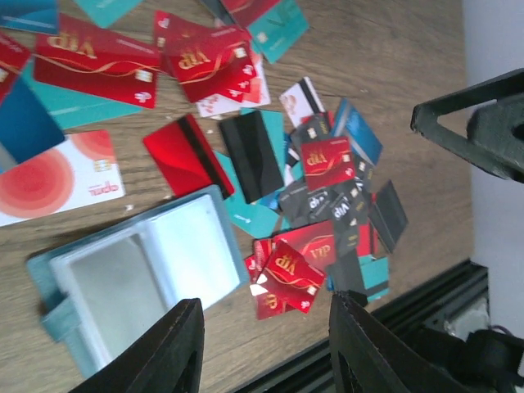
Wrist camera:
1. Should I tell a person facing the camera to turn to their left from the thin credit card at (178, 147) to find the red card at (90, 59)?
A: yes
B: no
B
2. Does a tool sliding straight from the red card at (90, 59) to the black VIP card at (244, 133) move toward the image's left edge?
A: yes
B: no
B
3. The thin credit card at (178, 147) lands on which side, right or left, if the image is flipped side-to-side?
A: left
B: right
B
